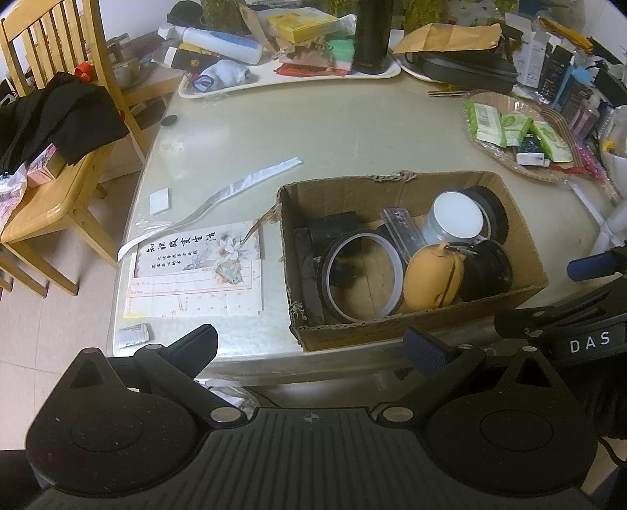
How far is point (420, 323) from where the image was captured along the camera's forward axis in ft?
0.723

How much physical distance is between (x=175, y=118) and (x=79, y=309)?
739 millimetres

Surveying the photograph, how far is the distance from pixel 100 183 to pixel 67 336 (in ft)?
2.175

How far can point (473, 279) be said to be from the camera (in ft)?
0.742

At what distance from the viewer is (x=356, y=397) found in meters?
0.544

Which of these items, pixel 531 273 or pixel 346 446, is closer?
pixel 346 446

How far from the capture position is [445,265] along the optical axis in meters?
0.219

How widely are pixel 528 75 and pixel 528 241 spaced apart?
57.4 centimetres

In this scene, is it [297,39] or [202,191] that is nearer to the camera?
[202,191]

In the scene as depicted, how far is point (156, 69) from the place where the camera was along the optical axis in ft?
2.309

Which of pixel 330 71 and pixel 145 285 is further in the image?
pixel 330 71

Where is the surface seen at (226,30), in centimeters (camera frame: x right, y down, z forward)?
(-18.2, -49.6, 46.0)

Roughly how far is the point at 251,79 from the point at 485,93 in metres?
0.449

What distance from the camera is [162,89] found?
690mm

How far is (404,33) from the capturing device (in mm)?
545

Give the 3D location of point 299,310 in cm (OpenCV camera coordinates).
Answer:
(-0.8, 3.4, 20.0)

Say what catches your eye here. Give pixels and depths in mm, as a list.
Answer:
- table (353, 130): 396 mm

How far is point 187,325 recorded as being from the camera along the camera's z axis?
0.898 feet
